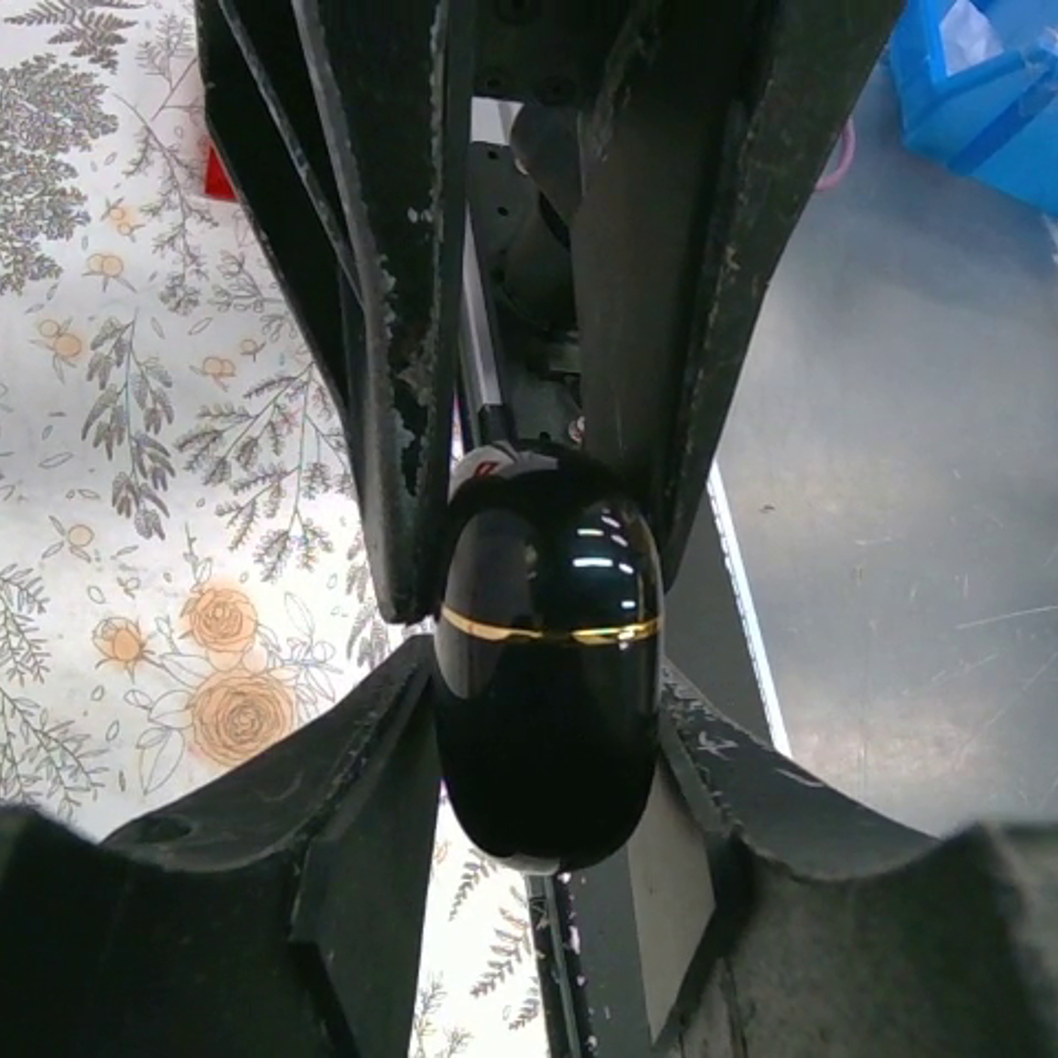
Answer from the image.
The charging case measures 2.3 centimeters across.
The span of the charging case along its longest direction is 4.5 centimeters.
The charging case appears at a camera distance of 9.3 centimeters.
